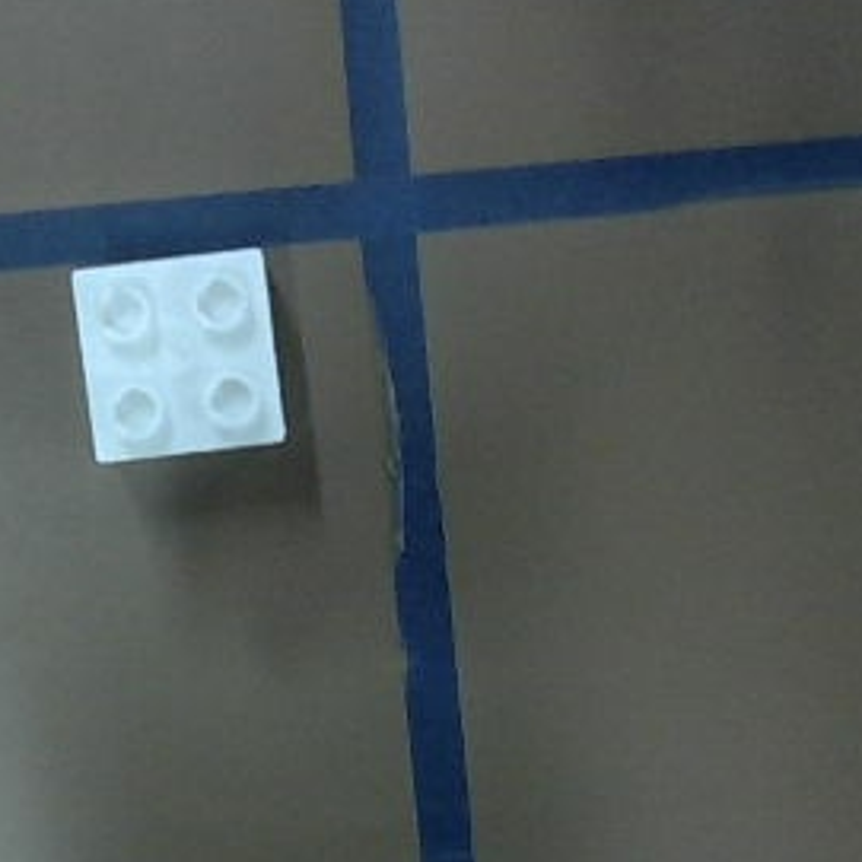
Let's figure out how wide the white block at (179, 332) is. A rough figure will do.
32 millimeters.
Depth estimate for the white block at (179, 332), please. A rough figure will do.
244 millimeters.
